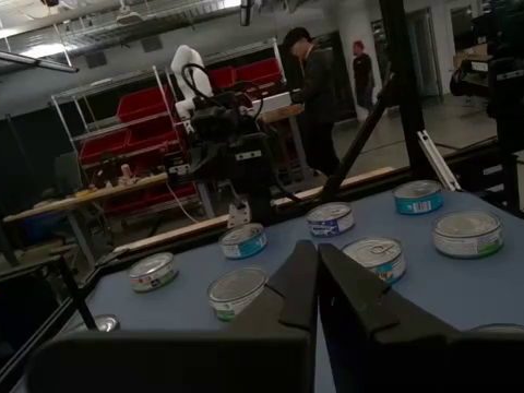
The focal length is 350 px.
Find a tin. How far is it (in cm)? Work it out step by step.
Pixel: (376, 252)
Opposite edges: (360, 240), (404, 270)
Span in pixels = sqrt((404 - 360)^2 + (270 - 240)^2) = 53 px
Physical span: about 7.4 cm
Depth = focal length * physical span / span in pixels = 350 * 7.4 / 53 = 48.9 cm
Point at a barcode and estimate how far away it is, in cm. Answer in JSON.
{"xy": [421, 206], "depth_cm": 61.0}
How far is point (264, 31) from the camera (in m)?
4.276
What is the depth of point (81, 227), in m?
3.186
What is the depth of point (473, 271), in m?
0.423
